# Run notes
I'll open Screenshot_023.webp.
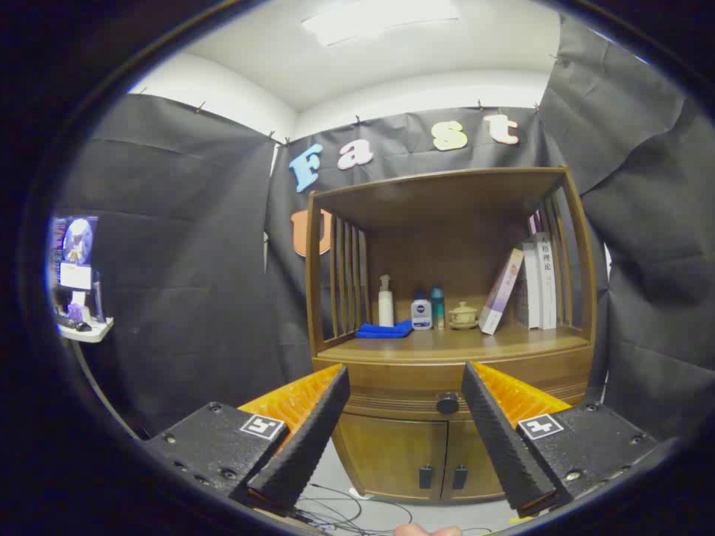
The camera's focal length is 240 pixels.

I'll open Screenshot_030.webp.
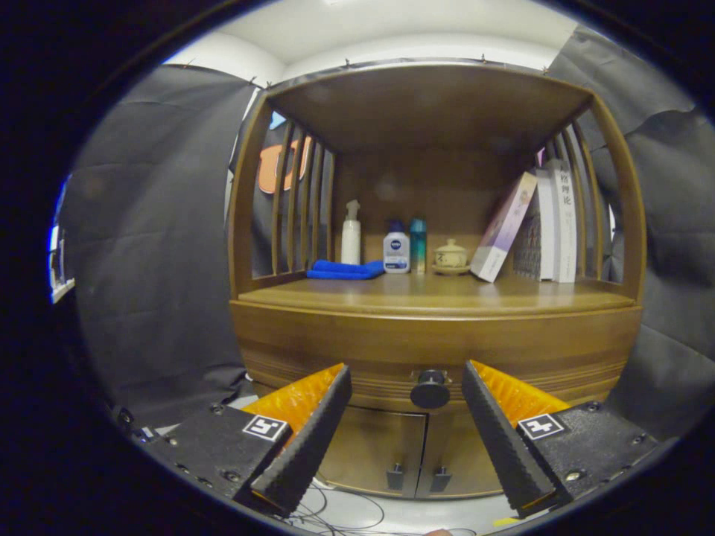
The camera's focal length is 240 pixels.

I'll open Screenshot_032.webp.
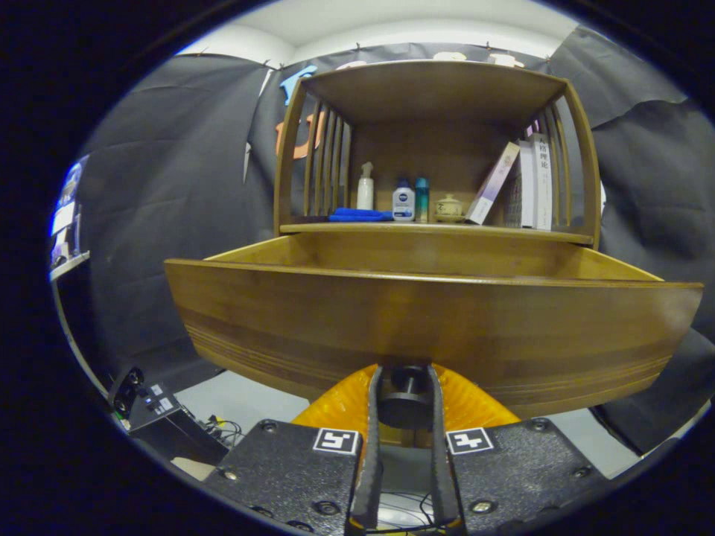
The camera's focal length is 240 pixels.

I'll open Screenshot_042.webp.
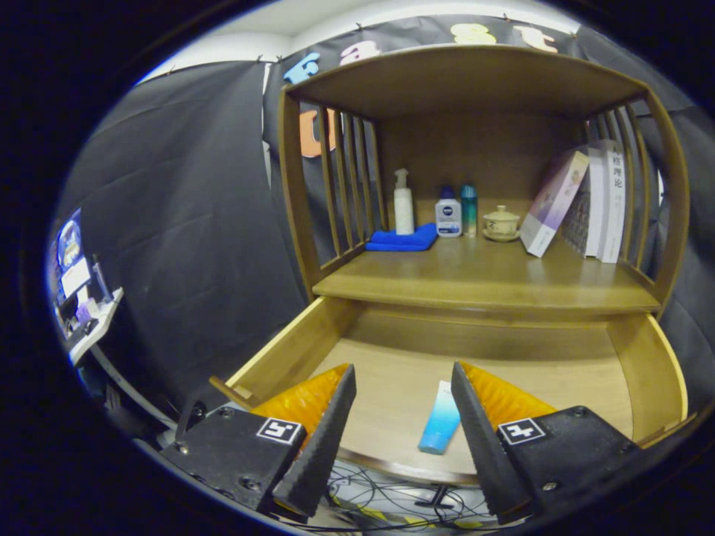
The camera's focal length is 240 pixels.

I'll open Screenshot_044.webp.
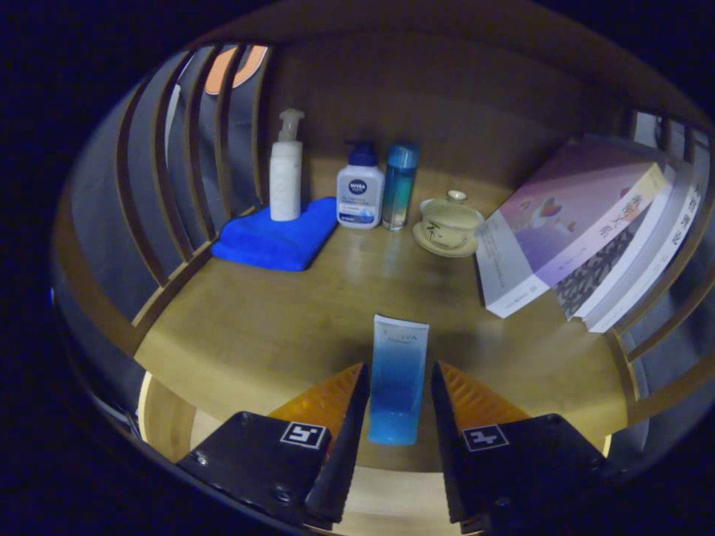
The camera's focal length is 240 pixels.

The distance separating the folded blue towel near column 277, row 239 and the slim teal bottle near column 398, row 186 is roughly 6.7 inches.
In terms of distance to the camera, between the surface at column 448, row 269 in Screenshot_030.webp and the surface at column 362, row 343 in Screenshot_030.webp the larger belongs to the surface at column 448, row 269 in Screenshot_030.webp.
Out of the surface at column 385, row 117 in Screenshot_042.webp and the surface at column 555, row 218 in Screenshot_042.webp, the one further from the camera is the surface at column 385, row 117 in Screenshot_042.webp.
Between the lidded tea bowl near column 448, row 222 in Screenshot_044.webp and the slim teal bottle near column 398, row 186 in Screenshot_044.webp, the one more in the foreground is the lidded tea bowl.
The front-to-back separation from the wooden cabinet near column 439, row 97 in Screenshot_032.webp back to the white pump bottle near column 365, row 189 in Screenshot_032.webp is 9.5 inches.
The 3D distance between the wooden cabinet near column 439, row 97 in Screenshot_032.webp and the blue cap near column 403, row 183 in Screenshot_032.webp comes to 12.1 inches.
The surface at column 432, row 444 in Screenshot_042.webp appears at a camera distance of 6.8 inches.
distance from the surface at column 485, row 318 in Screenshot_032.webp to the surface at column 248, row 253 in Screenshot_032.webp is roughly 12.3 inches
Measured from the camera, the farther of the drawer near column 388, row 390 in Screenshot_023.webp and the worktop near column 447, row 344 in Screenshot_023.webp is the worktop.
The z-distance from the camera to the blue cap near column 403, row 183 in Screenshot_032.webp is 24.7 inches.
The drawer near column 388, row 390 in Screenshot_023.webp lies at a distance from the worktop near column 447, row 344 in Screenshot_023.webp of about 7.2 inches.
